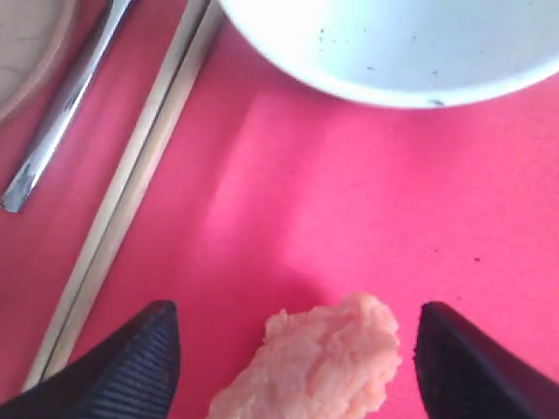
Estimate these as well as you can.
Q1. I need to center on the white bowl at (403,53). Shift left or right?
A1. Right

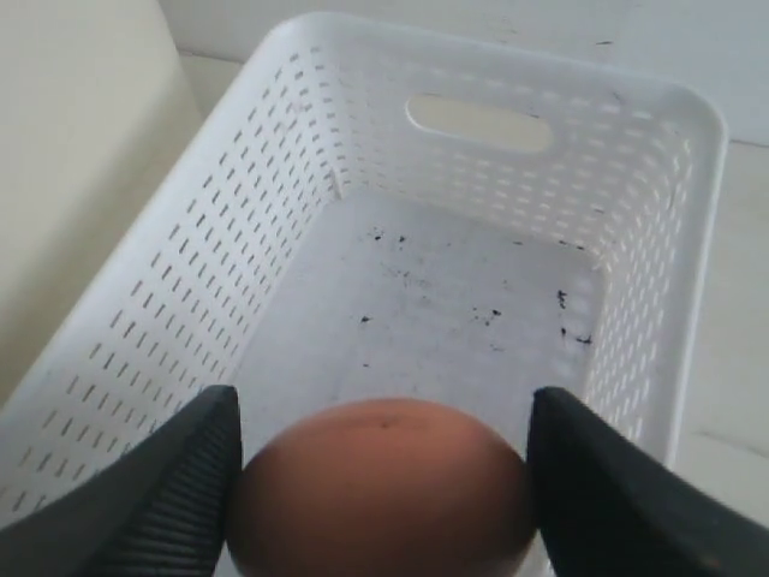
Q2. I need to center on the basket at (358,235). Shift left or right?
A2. Left

